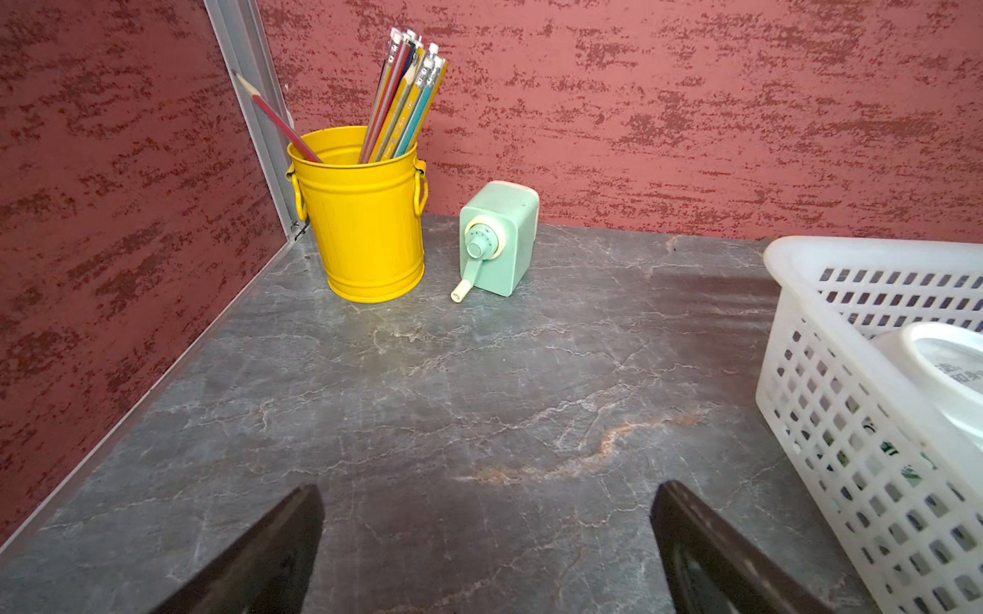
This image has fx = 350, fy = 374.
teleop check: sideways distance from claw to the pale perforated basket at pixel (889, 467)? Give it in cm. Right: 17.0 centimetres
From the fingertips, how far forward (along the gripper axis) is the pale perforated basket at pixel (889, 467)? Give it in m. 0.038 metres
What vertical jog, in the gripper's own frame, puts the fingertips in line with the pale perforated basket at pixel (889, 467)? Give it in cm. Down: 3.6 centimetres
